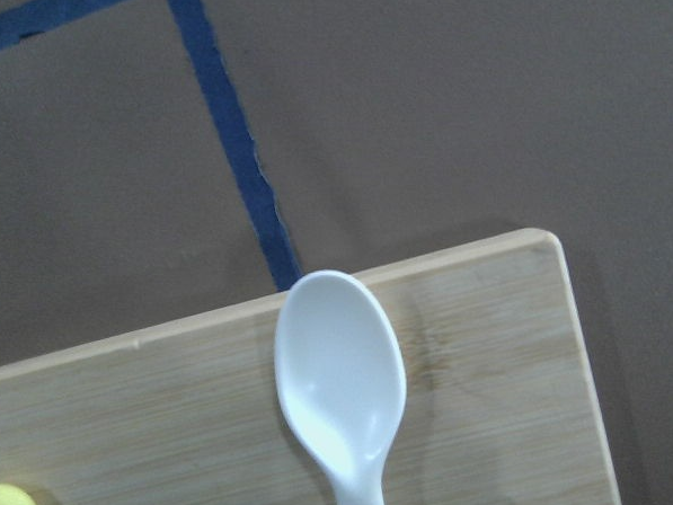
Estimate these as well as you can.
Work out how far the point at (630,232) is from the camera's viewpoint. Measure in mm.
It's about 153 mm away.
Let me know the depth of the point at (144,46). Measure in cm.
Roughly 15.4 cm.
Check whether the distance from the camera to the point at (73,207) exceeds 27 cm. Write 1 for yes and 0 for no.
0
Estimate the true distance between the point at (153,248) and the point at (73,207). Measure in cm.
Around 2.7 cm.
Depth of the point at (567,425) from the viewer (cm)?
Roughly 14.3 cm.
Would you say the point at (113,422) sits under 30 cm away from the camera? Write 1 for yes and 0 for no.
1
